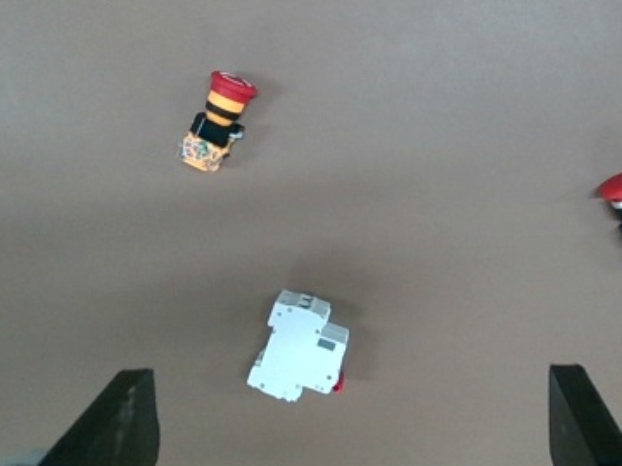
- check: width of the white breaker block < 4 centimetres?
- no
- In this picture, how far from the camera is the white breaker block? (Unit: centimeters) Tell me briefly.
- Estimated at 53.3 centimetres.
